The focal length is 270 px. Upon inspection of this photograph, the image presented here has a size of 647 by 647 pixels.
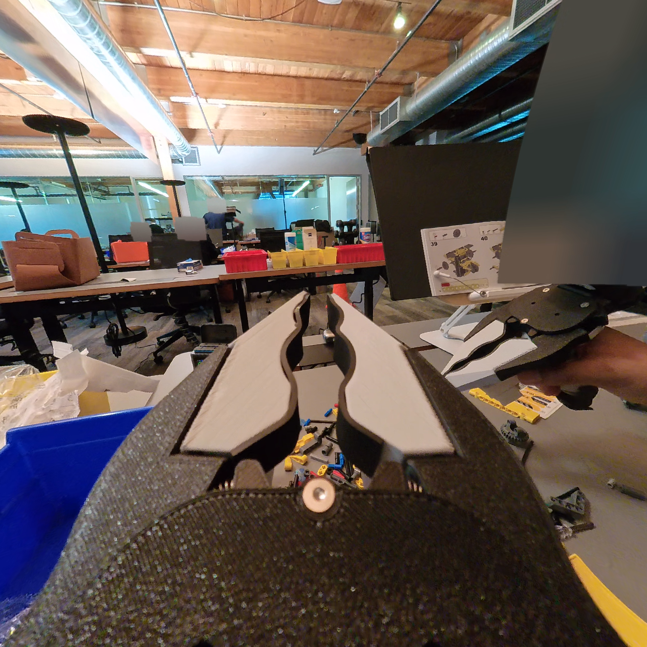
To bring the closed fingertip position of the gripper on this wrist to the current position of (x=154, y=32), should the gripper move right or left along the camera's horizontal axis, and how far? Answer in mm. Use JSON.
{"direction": "left", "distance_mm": 1961}

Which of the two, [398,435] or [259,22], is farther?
[259,22]

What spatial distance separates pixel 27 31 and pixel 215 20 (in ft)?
6.120

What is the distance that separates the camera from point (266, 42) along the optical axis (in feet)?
11.131

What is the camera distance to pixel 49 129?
2226 millimetres

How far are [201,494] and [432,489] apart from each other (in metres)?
0.048

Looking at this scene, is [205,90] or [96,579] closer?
[96,579]

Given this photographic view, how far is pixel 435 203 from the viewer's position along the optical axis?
19.89 inches

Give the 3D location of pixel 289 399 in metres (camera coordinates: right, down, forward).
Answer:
(-0.010, 0.021, 0.076)

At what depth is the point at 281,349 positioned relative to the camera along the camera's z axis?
9.5 centimetres

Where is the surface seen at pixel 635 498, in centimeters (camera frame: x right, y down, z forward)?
(30.5, 17.1, 26.5)

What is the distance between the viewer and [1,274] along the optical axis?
5.900ft

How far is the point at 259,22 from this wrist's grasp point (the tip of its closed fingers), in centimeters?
489.5

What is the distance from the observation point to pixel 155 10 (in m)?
3.102

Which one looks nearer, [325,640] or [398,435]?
[325,640]

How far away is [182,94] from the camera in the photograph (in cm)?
432.3

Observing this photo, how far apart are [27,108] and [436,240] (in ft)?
22.611

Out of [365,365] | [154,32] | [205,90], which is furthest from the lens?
[205,90]

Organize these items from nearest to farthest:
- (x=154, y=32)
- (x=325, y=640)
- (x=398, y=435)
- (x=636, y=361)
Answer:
(x=325, y=640), (x=398, y=435), (x=636, y=361), (x=154, y=32)

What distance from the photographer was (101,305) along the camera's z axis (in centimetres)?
155.4

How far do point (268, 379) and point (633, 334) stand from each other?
0.911 m

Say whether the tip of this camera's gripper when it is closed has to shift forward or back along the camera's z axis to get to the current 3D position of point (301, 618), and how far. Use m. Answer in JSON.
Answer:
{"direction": "back", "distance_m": 0.114}

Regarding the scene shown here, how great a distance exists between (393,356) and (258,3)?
4808 millimetres

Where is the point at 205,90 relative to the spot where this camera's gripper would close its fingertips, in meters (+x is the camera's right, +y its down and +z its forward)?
(-1.892, -3.723, 4.208)

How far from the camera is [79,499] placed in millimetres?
273

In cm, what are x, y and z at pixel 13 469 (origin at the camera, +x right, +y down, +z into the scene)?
(-27.5, 12.9, 24.1)

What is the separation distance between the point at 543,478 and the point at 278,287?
1638 mm
